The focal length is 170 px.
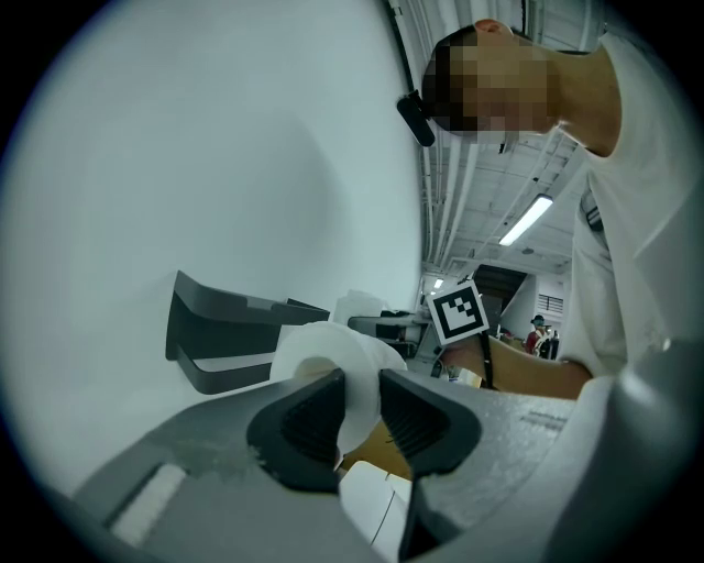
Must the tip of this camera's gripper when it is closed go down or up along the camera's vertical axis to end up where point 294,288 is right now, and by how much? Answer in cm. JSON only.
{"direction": "up", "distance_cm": 4.5}

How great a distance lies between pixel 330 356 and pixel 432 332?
0.15 m

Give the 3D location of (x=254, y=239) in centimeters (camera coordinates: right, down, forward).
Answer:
(-12.7, -5.7, 19.2)

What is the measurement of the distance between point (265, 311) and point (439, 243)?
301.3 cm

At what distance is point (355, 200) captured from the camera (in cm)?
40.9

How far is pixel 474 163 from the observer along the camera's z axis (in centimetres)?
102.4

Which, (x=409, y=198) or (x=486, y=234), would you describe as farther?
(x=486, y=234)

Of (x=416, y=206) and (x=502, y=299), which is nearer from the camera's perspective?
(x=416, y=206)

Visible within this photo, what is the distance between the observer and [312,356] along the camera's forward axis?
10.6 centimetres

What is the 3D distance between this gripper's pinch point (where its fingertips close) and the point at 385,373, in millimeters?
19

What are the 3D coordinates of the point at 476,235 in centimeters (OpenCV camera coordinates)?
(207.7, -80.5, 236.5)

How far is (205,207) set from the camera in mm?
129

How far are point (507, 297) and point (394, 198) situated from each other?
4184 millimetres

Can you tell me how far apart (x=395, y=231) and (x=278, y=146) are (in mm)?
744

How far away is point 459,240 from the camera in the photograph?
2.65 meters

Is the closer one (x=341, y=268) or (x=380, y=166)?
(x=341, y=268)

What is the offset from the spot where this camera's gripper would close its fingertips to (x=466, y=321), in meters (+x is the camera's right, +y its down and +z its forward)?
(0.128, -0.008, 0.063)

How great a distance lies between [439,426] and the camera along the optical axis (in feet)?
0.17

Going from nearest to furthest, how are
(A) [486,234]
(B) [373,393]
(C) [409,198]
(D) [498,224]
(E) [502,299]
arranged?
1. (B) [373,393]
2. (C) [409,198]
3. (D) [498,224]
4. (A) [486,234]
5. (E) [502,299]

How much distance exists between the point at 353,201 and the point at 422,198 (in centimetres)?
179.9

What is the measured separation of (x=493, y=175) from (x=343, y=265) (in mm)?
2064

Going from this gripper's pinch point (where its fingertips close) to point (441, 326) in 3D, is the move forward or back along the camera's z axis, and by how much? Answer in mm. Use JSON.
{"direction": "forward", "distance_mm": 74}

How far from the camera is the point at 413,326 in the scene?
0.22 meters

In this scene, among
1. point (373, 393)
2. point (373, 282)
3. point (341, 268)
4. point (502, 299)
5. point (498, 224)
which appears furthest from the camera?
point (502, 299)

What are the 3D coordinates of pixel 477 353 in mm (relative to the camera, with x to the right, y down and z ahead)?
(173, 97, 189)

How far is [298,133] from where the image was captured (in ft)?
0.66

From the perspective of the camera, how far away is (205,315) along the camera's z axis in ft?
0.28
